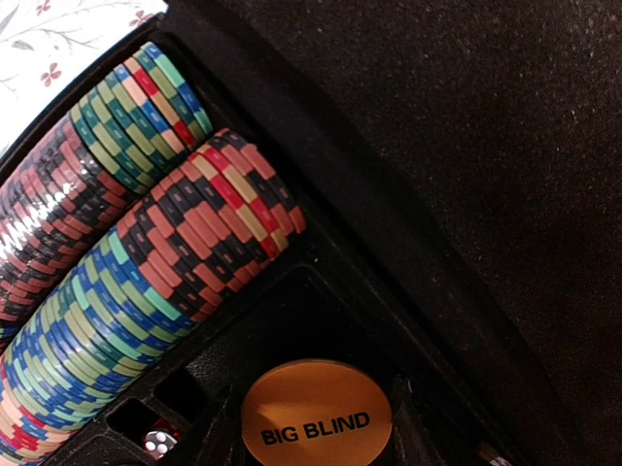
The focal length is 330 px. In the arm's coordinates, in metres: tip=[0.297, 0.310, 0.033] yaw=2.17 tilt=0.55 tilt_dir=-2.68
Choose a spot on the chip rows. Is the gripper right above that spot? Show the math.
Chip rows: at (146, 272)
Where the gripper would land: (316, 400)
Offset right in the picture ≈ -0.043 m
Offset up in the picture ≈ 0.042 m
Picture right, in the arm's axes = (cos(yaw), sin(yaw)) = (cos(2.17), sin(2.17)) = (-0.564, 0.826)
Picture up, in the arm's axes = (-sin(yaw), cos(yaw)) = (-0.826, -0.564)
Move = offset right × picture right + offset up × picture up = -0.043 × (-0.564, 0.826) + 0.042 × (-0.826, -0.564) = (-0.010, -0.059) m
Goal = tip + move = (0.297, 0.310) + (-0.010, -0.059) = (0.287, 0.251) m
Length of the move = √((-0.010)² + (-0.059)²) = 0.060 m
Lined up (within 0.02 m)? 0.060 ≥ 0.02, so no
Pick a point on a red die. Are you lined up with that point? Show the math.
Red die: at (156, 444)
Where the gripper would land: (316, 400)
Offset right in the picture ≈ -0.057 m
Offset up in the picture ≈ -0.022 m
Picture right, in the arm's axes = (cos(yaw), sin(yaw)) = (cos(2.17), sin(2.17)) = (-0.564, 0.826)
Picture up, in the arm's axes = (-sin(yaw), cos(yaw)) = (-0.826, -0.564)
Move = offset right × picture right + offset up × picture up = -0.057 × (-0.564, 0.826) + (-0.022) × (-0.826, -0.564) = (0.050, -0.035) m
Goal = tip + move = (0.297, 0.310) + (0.050, -0.035) = (0.347, 0.275) m
Length of the move = √(0.050² + (-0.035)²) = 0.061 m
Lined up (within 0.02 m)? 0.061 ≥ 0.02, so no
